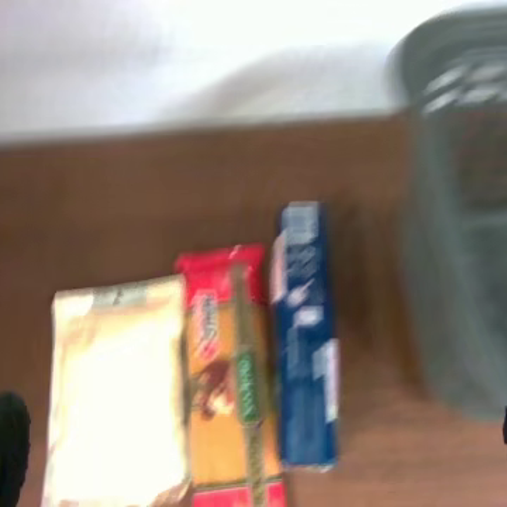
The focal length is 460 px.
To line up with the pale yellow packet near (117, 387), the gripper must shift left.
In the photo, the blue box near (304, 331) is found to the right of the gripper.
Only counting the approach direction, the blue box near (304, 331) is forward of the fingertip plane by 29.6 centimeters.
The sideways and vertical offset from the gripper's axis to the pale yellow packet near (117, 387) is 17.6 centimeters to the left and 26.9 centimeters down.
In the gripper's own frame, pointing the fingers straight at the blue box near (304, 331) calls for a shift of 2.2 centimeters to the right and 19.1 centimeters down.
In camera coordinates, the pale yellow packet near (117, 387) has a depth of 48.6 centimeters.
